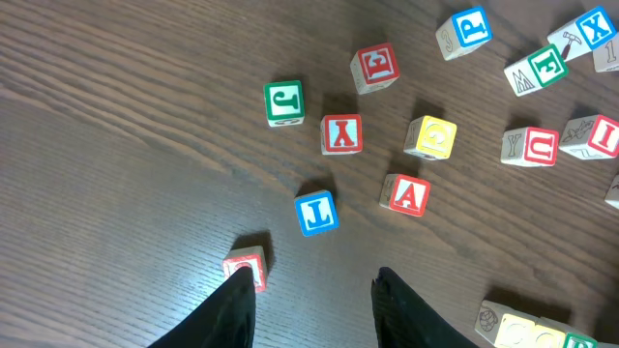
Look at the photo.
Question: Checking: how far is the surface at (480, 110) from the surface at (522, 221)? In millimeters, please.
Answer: 114

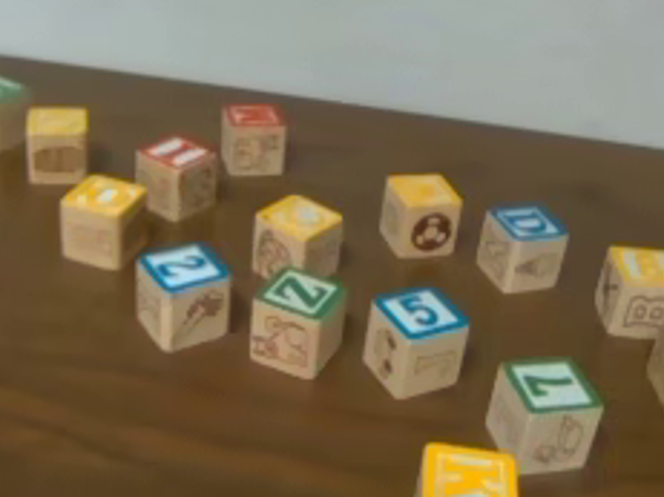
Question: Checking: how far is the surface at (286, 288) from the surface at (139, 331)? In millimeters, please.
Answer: 67

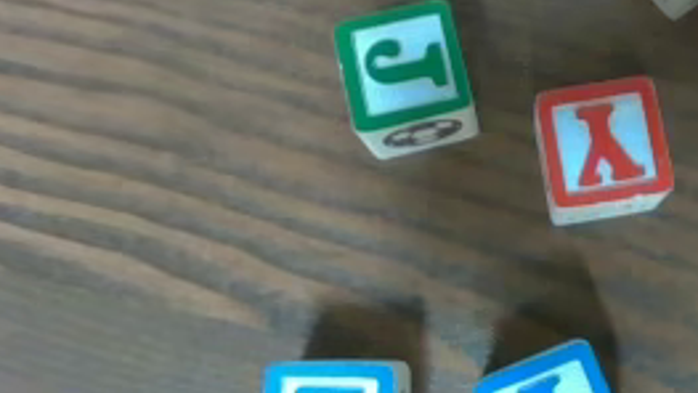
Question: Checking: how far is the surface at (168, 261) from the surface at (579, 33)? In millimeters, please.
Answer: 131

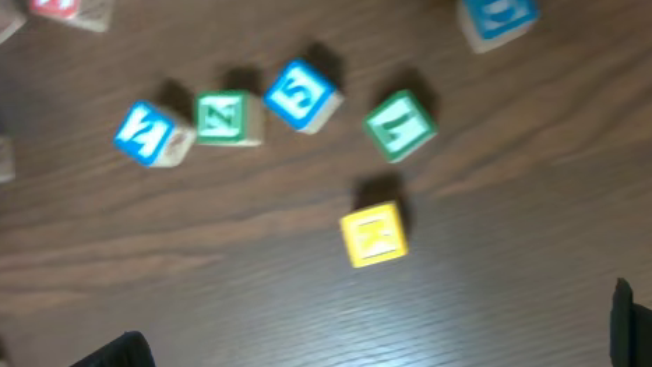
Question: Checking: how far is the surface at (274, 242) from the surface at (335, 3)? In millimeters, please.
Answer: 157

